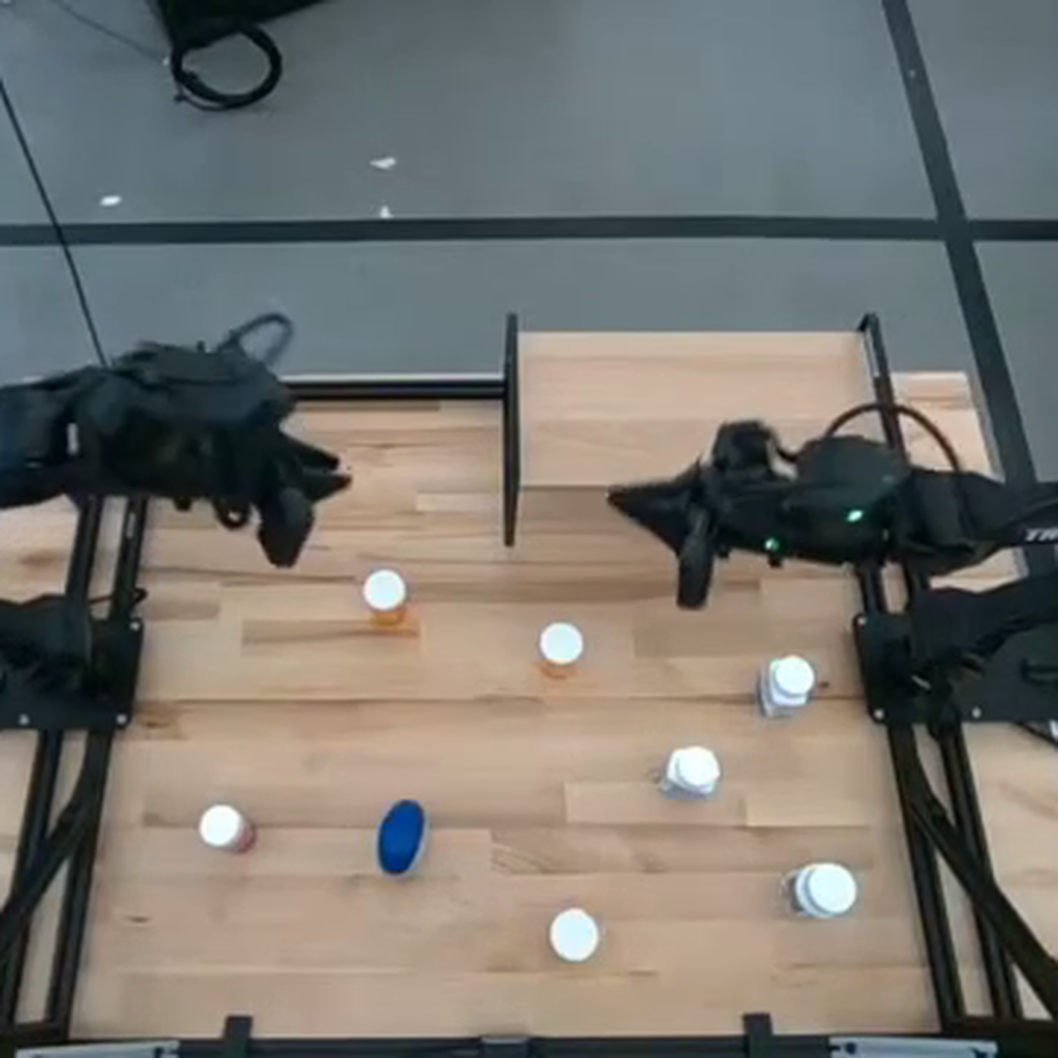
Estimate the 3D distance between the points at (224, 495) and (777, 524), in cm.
42.4
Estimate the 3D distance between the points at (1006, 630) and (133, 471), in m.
0.78
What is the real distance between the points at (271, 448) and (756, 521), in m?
0.39
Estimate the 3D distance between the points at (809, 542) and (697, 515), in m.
0.09
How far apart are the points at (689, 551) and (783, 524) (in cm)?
8.5
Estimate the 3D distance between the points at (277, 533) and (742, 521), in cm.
35.6
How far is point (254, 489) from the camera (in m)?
0.71
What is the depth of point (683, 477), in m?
0.78
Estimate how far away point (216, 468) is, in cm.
68.9
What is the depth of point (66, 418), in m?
0.64
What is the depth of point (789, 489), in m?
0.74
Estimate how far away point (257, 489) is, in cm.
71.1
